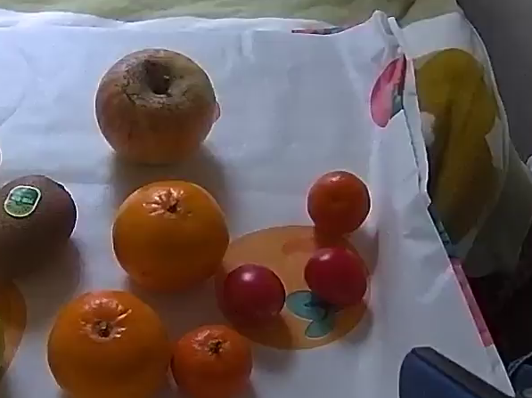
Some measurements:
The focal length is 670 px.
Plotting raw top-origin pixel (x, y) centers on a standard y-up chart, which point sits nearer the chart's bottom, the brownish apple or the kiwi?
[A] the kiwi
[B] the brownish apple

[B]

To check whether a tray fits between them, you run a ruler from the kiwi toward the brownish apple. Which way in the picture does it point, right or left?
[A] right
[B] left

[A]

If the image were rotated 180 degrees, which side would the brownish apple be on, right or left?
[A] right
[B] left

[A]

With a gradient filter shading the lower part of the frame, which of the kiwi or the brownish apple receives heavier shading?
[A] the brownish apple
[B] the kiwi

[B]

